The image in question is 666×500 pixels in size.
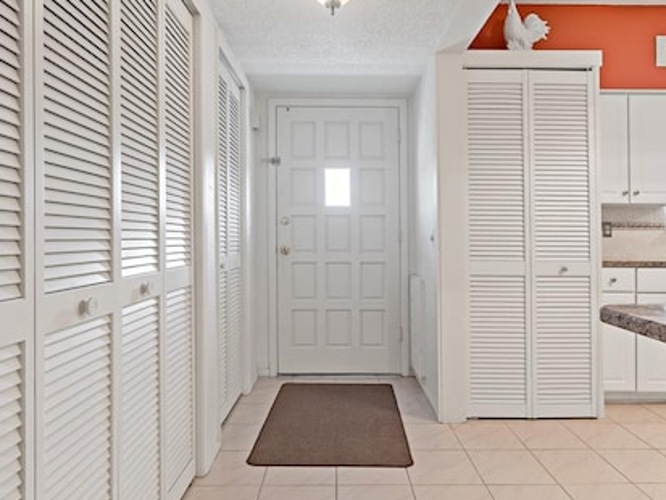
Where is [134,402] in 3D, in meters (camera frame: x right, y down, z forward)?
(-0.62, 0.48, 1.64)

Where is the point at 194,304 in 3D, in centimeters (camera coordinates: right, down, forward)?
(-61, 24, 229)

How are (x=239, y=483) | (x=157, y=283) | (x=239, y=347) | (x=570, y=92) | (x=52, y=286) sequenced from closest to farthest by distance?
(x=52, y=286) < (x=157, y=283) < (x=239, y=483) < (x=570, y=92) < (x=239, y=347)

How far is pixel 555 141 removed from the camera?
3.03m

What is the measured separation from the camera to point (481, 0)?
2.33 m

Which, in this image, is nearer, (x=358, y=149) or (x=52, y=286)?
(x=52, y=286)

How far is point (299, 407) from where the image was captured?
11.0ft

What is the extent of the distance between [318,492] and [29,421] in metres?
1.46

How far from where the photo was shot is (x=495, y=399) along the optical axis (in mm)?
3090

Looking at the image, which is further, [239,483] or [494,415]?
[494,415]

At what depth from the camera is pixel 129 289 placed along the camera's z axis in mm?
1573

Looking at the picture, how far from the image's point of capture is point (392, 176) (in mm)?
4128

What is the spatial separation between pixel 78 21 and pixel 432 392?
2.76 meters

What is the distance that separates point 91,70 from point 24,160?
417mm

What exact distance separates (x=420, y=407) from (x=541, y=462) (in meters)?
0.96

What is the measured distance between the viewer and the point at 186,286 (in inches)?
85.7

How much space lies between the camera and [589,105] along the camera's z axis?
3.02m

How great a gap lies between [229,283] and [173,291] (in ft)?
3.96

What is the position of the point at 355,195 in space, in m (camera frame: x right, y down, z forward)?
(0.18, -0.44, 4.14)

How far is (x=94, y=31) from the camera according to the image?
4.41ft

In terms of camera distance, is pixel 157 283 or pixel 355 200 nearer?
pixel 157 283

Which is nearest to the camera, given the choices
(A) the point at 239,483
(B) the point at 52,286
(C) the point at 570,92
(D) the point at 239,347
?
(B) the point at 52,286

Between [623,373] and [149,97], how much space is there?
10.3 feet
